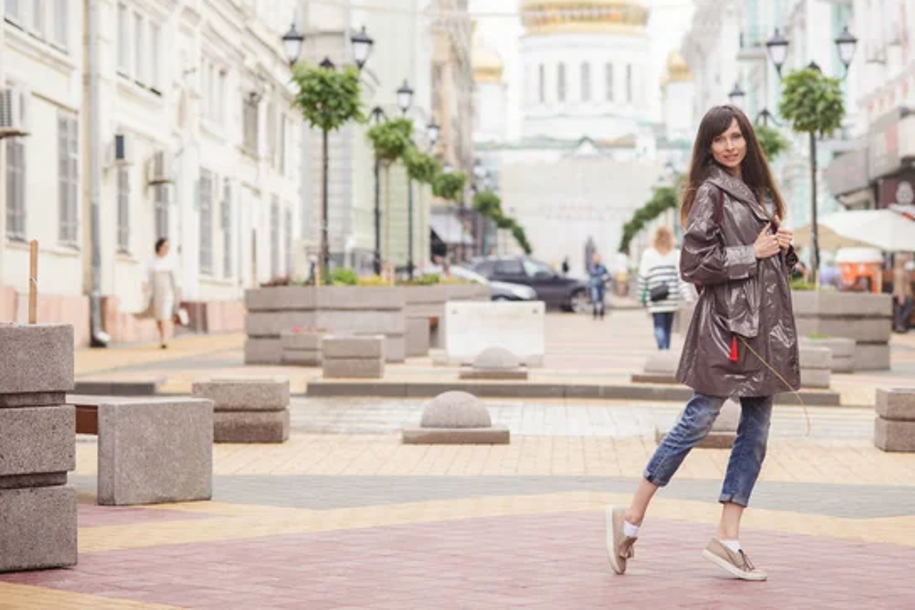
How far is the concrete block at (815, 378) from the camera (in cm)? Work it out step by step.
Endpoints: (800, 378), (830, 379)
Actual size: about 29.1 cm
Apparent size = sqrt((830 - 800)^2 + (379 - 378)^2) = 30 px
Focal length: about 2040 px
Distance = focal length * actual size / apparent size = 2040 * 29.1 / 30 = 1978.8 cm
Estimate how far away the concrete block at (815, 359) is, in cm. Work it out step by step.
Endpoints: (799, 357), (832, 357)
Actual size: about 32.1 cm
Apparent size = 832 - 799 = 33 px
Distance = focal length * actual size / apparent size = 2040 * 32.1 / 33 = 1984.4 cm
